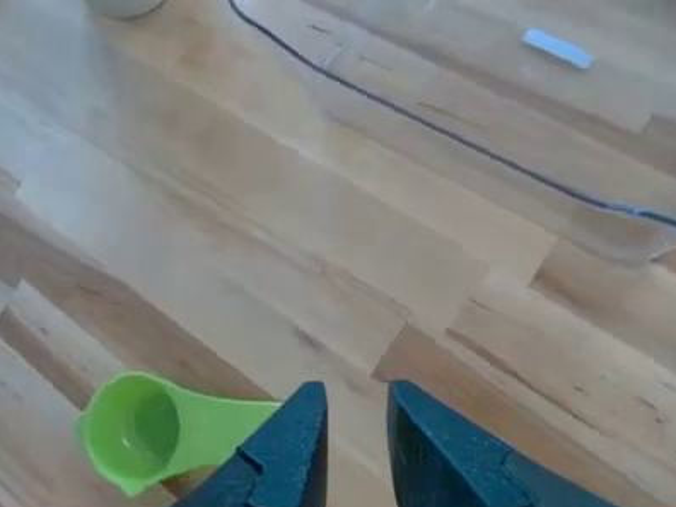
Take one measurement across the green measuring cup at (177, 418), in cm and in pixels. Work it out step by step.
True size ≈ 5.4 cm
Edges: (163, 379), (195, 467)
Size in pixels = √((195 - 163)² + (467 - 379)²) = 94 px
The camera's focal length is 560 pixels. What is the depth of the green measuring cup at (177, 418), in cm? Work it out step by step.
Depth = focal length · true size / size in pixels = 560 · 5.4 / 94 = 32.2 cm
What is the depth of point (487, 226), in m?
0.315
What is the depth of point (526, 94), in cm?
31.8
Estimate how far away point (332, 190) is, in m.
0.344
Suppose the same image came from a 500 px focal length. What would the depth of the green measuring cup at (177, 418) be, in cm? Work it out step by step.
Depth = focal length · true size / size in pixels = 500 · 5.4 / 94 = 28.7 cm
